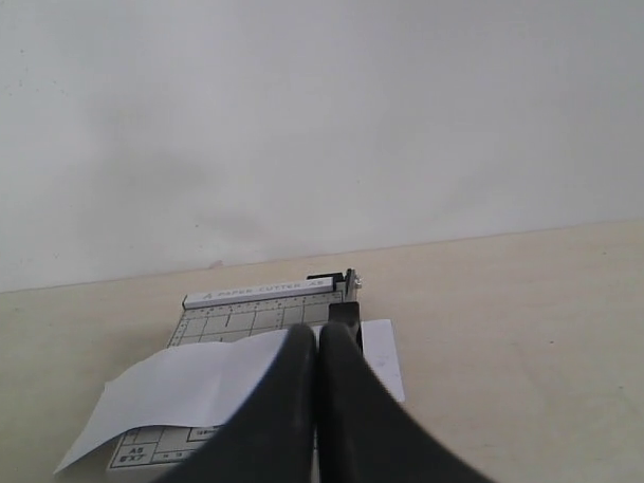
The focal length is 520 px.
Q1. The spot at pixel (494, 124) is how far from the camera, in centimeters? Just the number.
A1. 61.2

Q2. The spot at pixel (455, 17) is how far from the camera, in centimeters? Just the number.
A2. 55.7

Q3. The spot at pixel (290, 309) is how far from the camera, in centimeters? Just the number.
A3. 53.8

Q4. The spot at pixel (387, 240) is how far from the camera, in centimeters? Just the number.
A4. 69.6

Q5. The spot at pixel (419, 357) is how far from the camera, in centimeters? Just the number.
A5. 49.8

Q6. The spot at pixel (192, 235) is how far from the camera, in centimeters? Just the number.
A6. 71.2

